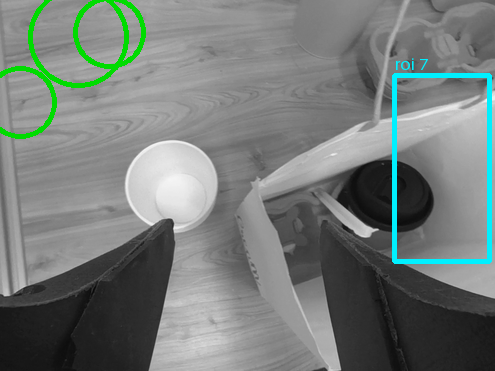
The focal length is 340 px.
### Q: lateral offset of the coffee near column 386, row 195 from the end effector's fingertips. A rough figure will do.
right 0.15 metres

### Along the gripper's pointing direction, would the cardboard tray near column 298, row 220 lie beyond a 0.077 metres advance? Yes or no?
yes

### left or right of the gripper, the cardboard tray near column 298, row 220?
right

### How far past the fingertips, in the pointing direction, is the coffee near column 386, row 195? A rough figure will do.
0.14 metres

